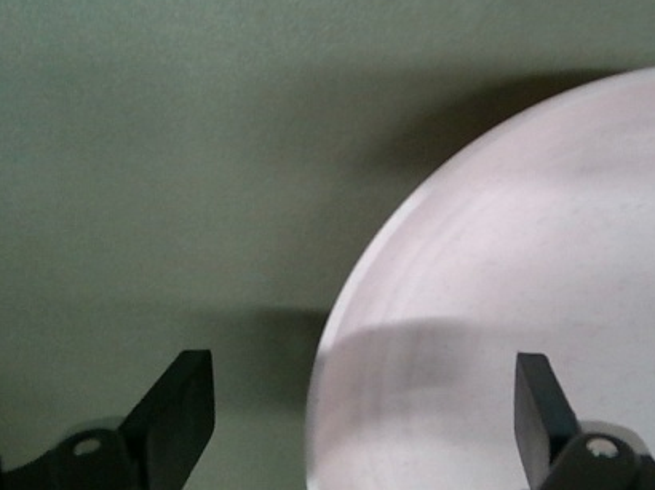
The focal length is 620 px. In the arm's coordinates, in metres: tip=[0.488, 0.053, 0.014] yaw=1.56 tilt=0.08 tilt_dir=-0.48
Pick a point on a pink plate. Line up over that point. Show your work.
Pink plate: pixel (651, 272)
Spot straight below the gripper: (365, 380)
Offset right in the picture ≈ 0.080 m
Offset up in the picture ≈ 0.029 m
Picture right, in the arm's axes = (cos(yaw), sin(yaw)) = (cos(1.56), sin(1.56)) = (0.011, 1.000)
Picture up, in the arm's axes = (-sin(yaw), cos(yaw)) = (-1.000, 0.011)
Move = offset right × picture right + offset up × picture up = 0.080 × (0.011, 1.000) + 0.029 × (-1.000, 0.011) = (-0.028, 0.080) m
New position = tip + move = (0.488, 0.053) + (-0.028, 0.080) = (0.460, 0.133) m
Length of the move = √((-0.028)² + 0.080²) = 0.085 m
Already lined up (within 0.02 m)? 0.085 ≥ 0.02, so no
